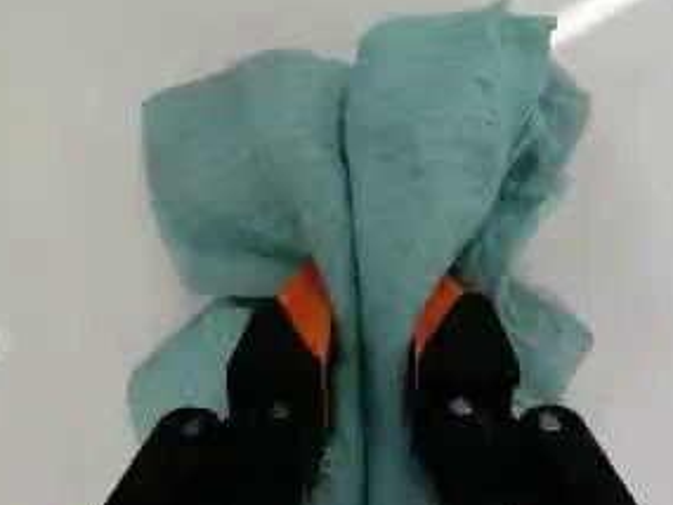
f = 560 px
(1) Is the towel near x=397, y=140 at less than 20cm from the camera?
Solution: yep
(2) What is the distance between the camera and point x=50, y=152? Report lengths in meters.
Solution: It's 0.239m away.
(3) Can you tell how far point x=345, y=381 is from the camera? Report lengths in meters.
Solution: I'd estimate 0.129m.
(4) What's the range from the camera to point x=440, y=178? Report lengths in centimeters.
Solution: Roughly 12.9cm.
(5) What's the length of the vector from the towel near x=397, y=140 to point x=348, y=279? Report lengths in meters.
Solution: I get 0.035m.
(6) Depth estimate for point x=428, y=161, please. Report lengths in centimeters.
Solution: I'd estimate 13.0cm.
